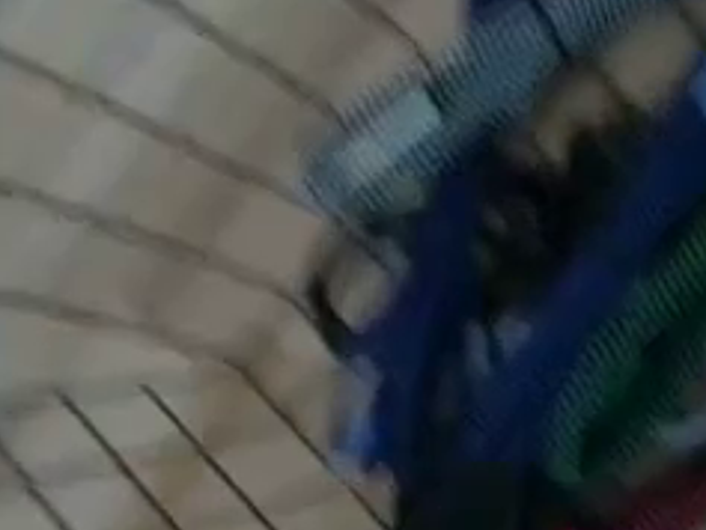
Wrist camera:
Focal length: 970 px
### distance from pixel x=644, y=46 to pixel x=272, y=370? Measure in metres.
approx. 0.153 metres

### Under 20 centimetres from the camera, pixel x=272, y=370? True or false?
false

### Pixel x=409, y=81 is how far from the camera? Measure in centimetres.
approx. 25.6 centimetres

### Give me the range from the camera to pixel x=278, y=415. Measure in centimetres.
approx. 31.6 centimetres

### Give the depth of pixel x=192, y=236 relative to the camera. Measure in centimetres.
approx. 33.8 centimetres

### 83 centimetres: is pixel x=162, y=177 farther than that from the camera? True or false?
false

